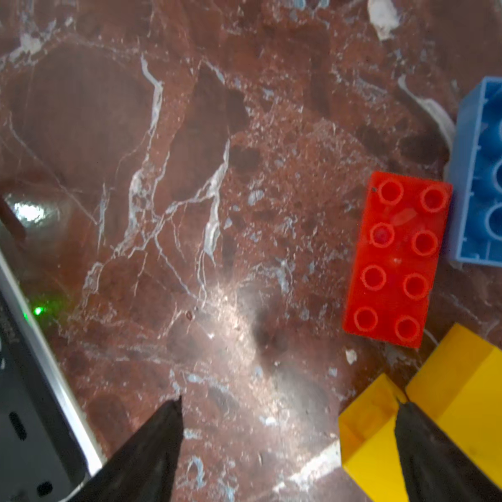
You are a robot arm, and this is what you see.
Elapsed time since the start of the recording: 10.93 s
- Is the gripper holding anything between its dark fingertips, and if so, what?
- Nothing between the fingertips
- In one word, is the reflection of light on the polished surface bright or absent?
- Bright
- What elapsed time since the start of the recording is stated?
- The stated elapsed time is 10.93 s.
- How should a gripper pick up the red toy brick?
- It should close gently on the two long sides of the brick and lift it straight up.
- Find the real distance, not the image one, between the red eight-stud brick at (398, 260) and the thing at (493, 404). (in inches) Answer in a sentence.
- The distance from the red eight-stud brick at (398, 260) to the thing at (493, 404) is 2.2 inches.
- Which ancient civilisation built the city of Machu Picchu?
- Machu Picchu was built by the Inca civilisation.
